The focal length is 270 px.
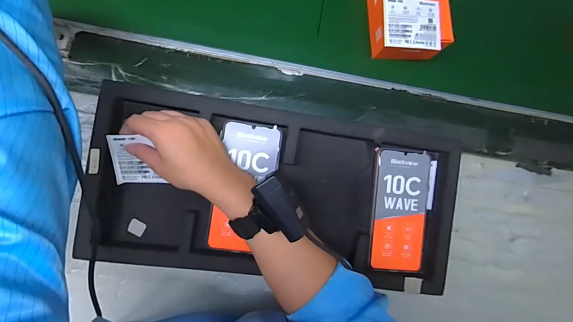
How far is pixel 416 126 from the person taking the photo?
15.83 inches

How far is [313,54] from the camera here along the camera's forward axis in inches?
20.71

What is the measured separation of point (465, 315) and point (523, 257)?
0.150 meters

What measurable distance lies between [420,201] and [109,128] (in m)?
0.421

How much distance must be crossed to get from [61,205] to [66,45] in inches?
11.32

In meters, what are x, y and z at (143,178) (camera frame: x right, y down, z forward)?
(-0.185, 0.023, 0.347)

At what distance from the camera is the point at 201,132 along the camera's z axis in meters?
0.303

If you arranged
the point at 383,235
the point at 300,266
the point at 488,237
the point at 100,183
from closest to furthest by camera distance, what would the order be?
the point at 300,266, the point at 100,183, the point at 383,235, the point at 488,237

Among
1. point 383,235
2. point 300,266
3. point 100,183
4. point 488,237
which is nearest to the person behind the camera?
point 300,266

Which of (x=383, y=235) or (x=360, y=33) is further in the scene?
(x=360, y=33)

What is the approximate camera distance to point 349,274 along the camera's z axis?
302 millimetres

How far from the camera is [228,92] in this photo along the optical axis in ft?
1.258

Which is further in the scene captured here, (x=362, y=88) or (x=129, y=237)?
(x=362, y=88)

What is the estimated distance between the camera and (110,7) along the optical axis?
0.446m

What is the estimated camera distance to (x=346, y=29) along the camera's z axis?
488 mm

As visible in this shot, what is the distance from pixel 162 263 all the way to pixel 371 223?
0.281 meters

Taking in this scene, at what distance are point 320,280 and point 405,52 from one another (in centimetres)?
34.9

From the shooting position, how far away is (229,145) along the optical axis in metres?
0.354

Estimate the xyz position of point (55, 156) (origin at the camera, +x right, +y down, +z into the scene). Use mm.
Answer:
(-164, -3, 190)

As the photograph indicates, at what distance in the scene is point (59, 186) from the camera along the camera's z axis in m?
0.191

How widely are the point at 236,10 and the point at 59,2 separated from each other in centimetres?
27.6

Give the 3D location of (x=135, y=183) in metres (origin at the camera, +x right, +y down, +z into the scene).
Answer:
(-0.196, 0.029, 0.346)

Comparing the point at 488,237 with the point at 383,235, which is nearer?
the point at 383,235
